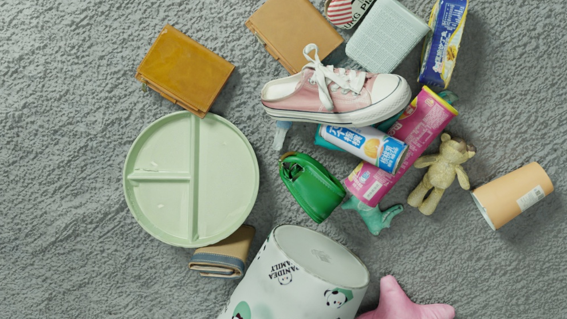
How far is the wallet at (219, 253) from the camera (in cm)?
90.2
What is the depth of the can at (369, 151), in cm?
81.4
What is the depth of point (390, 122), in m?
0.890
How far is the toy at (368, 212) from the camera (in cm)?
93.2
